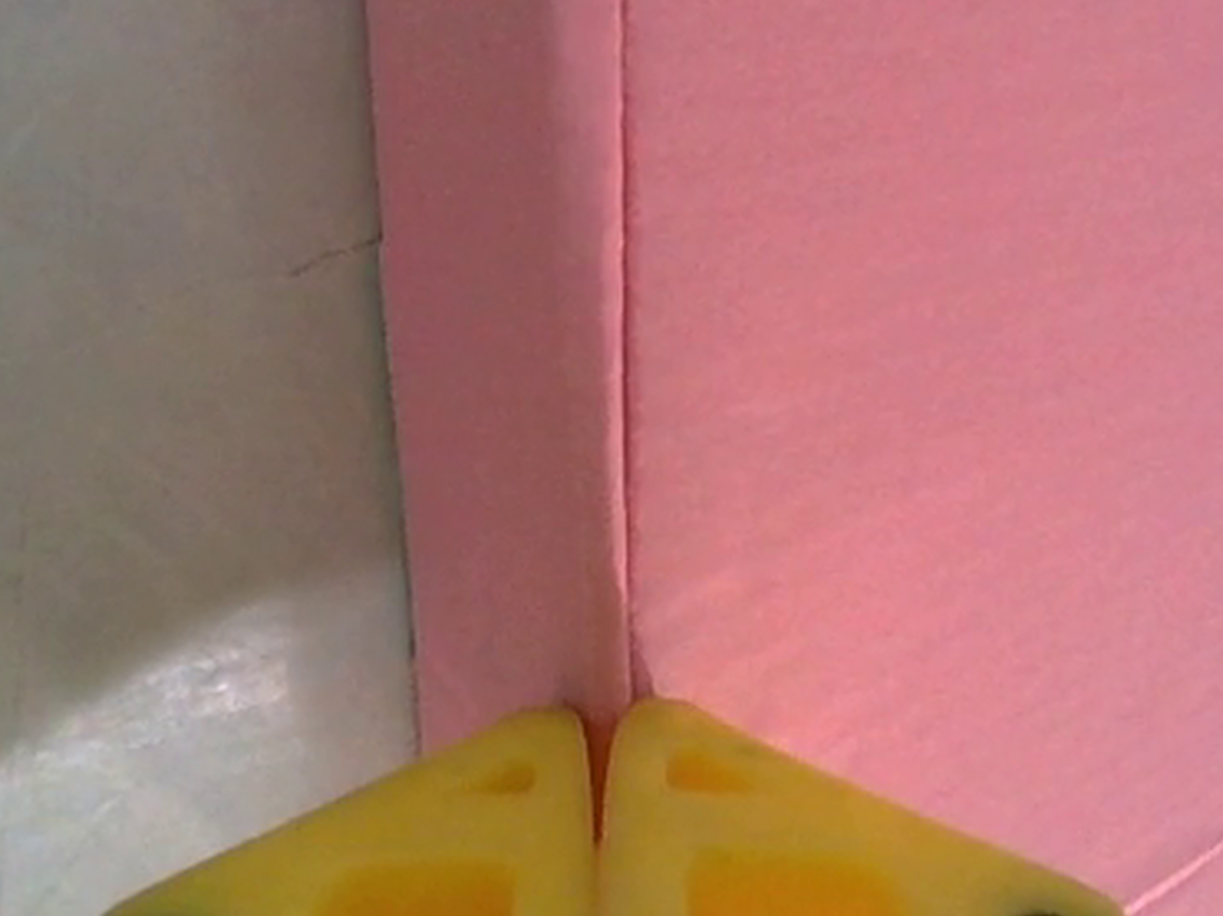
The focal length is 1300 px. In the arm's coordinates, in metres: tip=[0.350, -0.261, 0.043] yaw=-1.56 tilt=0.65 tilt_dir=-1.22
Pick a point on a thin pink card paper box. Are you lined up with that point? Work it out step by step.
Thin pink card paper box: pixel (1016, 1)
Going straight down, the gripper lands at: (462, 673)
Gap right in the picture ~ 0.050 m
Gap up in the picture ~ 0.053 m
Picture right, in the arm's axes = (cos(yaw), sin(yaw)) = (cos(-1.56), sin(-1.56)) = (0.011, -1.000)
Picture up, in the arm's axes = (-sin(yaw), cos(yaw)) = (1.000, 0.011)
Move = gap right * picture right + gap up * picture up = 0.050 * (0.011, -1.000) + 0.053 * (1.000, 0.011) = (0.054, -0.049) m
Target = tip + move = (0.350, -0.261) + (0.054, -0.049) = (0.404, -0.310) m
Length of the move = sqrt(0.054**2 + (-0.049)**2) = 0.073 m
Lined up (within 0.02 m)? 0.073 >= 0.02, so no
